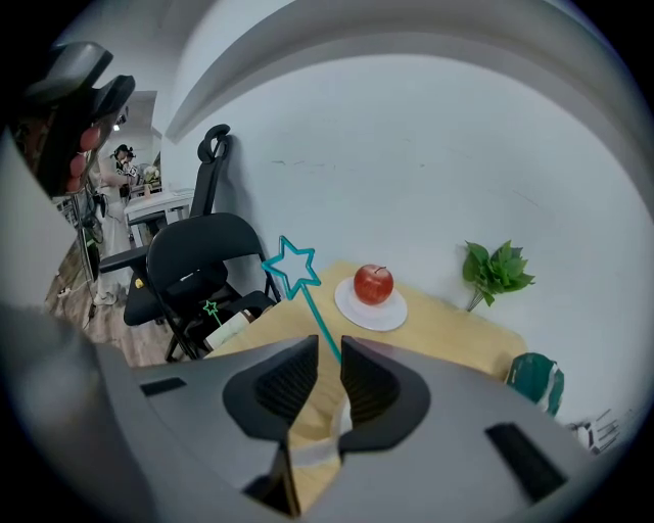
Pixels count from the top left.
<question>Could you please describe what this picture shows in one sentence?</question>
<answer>A gripper's black jaws are positioned near a teal star-topped stick over a light wooden table that also holds a red apple on a white plate and a green leafy sprig, with black chairs and a white wall behind.</answer>
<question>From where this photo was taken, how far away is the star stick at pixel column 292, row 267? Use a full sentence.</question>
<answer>The distance between the camera and the star stick at pixel column 292, row 267 comes out to 641 mm.</answer>
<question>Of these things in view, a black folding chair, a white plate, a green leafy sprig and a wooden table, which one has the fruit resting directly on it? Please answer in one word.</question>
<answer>Plate</answer>
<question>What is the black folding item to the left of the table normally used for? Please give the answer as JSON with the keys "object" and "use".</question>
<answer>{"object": "chair", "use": "sitting on"}</answer>
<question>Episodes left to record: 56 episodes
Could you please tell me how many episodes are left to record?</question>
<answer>56 episodes</answer>
